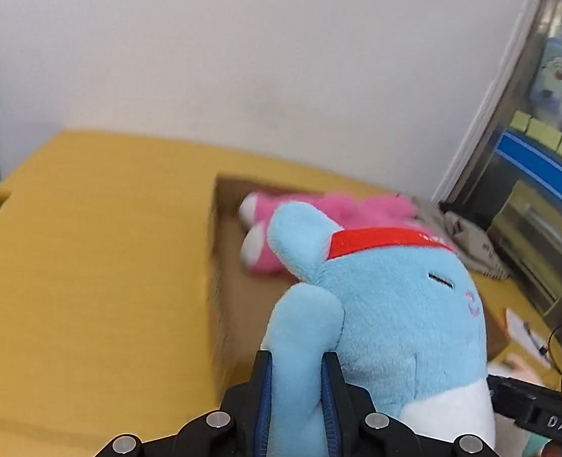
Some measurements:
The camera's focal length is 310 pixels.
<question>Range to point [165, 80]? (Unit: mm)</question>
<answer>714 mm.</answer>
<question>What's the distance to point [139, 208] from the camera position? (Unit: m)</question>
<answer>0.461 m.</answer>
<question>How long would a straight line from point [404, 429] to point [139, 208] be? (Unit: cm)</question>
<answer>48.1 cm.</answer>
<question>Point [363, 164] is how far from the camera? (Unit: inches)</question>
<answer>38.4 in.</answer>
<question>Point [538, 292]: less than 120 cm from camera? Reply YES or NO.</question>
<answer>YES.</answer>
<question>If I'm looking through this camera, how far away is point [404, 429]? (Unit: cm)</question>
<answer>6.4 cm.</answer>
